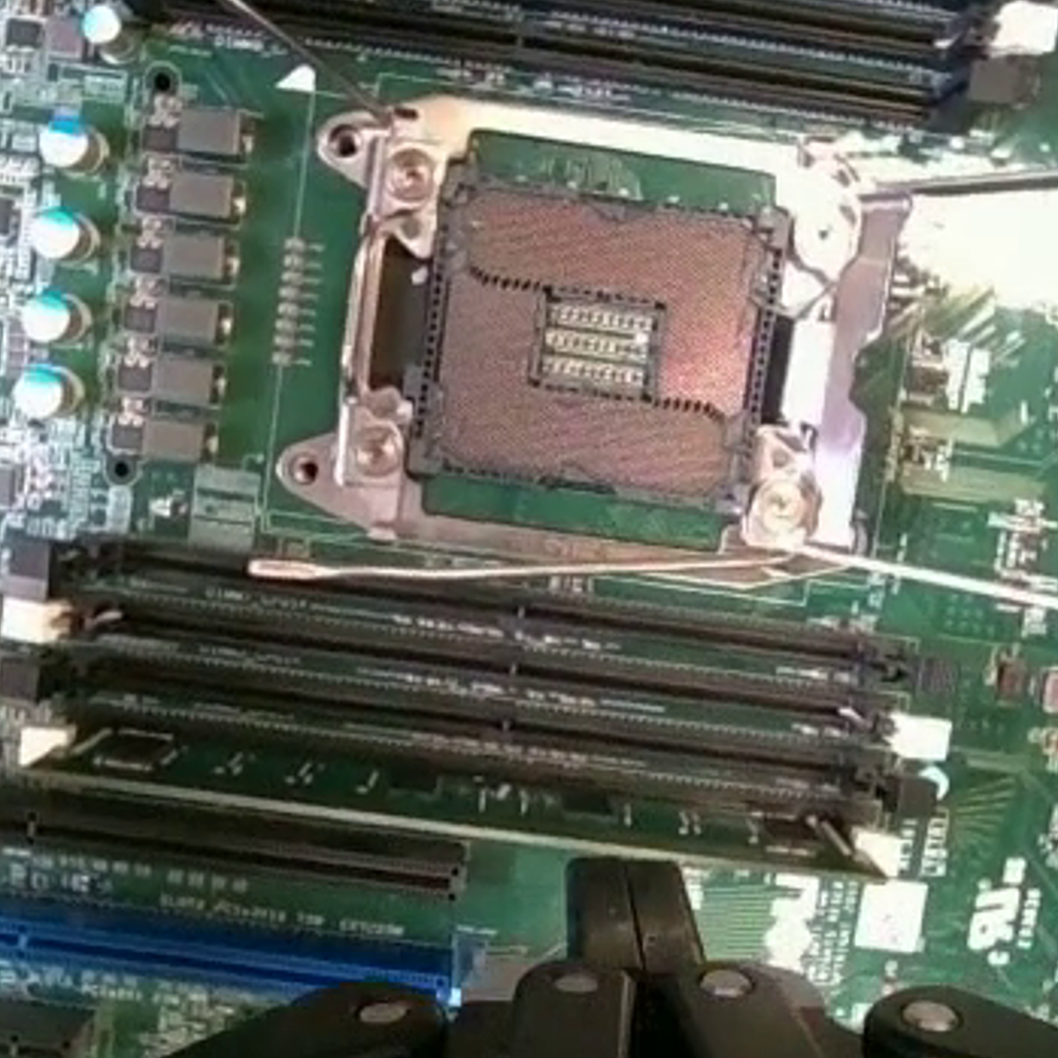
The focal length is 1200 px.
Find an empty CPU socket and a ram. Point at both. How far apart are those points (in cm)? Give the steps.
Empty CPU socket: at (583, 331), depth: about 20.5 cm
Ram: at (447, 789), depth: about 20.0 cm
Offset in the image plane: about 8.1 cm
Depth offset = 20.5 - 20.0 = 0.5 cm
Total distance = sqrt(offset in the image plane^2 + depth offset^2) = sqrt(8.1^2 + 0.5^2) = 8.1 cm
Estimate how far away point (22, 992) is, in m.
0.22
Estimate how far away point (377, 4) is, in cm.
19.8
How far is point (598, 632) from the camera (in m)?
0.21
